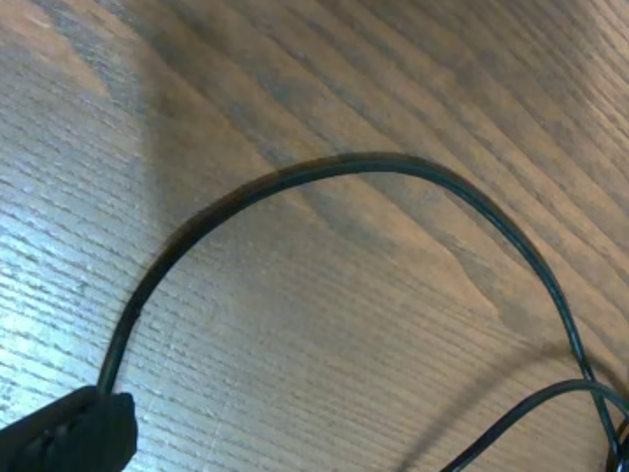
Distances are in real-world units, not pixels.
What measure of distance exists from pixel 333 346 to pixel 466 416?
0.068m

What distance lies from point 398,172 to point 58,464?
14.4 cm

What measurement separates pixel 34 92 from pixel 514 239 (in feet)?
0.559

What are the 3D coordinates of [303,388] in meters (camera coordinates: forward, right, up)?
(0.211, -0.003, -0.055)

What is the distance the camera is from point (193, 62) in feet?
0.591

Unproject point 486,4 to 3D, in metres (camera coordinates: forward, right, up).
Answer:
(0.196, 0.062, 0.084)

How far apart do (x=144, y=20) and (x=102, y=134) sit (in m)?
0.036

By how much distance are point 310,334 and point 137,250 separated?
6.5cm

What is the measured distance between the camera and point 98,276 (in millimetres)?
187

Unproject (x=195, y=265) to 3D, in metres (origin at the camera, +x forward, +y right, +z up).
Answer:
(0.193, -0.038, -0.010)

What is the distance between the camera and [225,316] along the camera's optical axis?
199 millimetres

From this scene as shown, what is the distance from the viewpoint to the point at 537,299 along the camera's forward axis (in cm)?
22.7

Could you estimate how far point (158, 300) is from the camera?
0.632 ft

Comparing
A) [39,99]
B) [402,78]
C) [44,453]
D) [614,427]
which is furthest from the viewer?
[614,427]

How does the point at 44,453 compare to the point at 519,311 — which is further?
the point at 519,311

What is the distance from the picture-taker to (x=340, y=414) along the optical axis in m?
0.216

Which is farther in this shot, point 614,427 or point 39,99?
point 614,427

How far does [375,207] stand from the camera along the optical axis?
203 millimetres

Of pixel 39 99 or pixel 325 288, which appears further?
pixel 325 288

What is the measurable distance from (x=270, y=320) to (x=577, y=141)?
0.454 feet

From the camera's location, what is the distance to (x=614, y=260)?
232 mm

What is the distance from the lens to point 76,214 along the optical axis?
18.2cm

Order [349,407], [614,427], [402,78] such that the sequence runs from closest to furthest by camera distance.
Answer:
[402,78] → [349,407] → [614,427]
